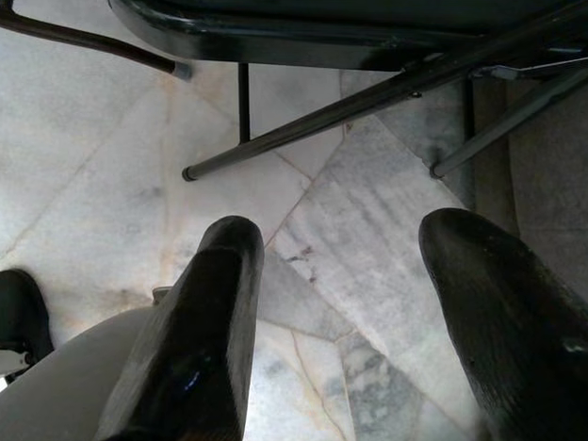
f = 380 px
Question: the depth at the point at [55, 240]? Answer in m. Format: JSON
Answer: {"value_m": 0.603}

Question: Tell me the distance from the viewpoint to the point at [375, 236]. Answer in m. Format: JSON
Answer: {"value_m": 0.666}

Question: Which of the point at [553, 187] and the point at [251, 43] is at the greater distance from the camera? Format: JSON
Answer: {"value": "point at [553, 187]"}

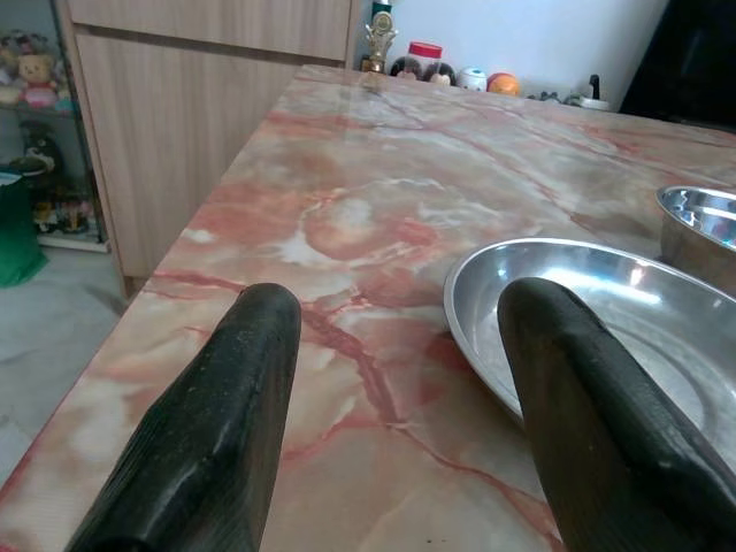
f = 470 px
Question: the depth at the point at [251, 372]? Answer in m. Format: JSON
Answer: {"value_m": 0.068}

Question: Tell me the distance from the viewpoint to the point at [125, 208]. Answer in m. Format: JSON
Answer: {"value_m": 1.137}

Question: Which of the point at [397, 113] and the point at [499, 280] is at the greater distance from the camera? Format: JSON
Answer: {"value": "point at [397, 113]"}

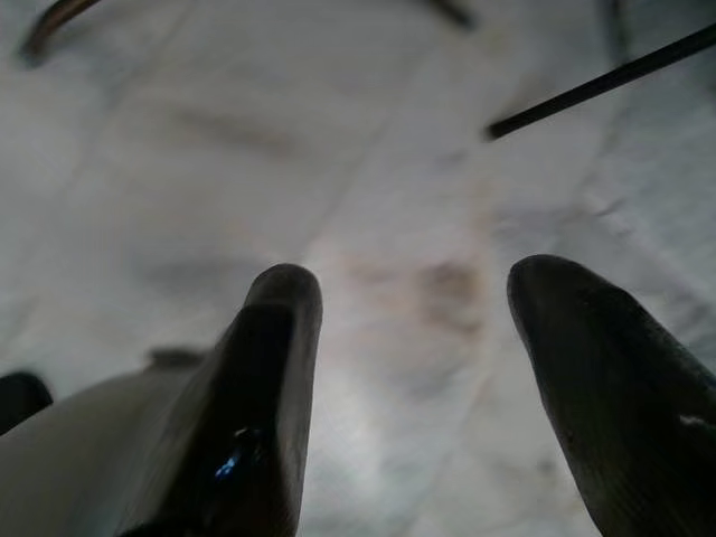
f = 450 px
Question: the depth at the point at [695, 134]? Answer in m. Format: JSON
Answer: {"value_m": 0.795}

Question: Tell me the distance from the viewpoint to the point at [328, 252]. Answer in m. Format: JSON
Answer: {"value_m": 0.635}

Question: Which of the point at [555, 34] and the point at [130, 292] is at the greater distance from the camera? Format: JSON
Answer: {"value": "point at [555, 34]"}

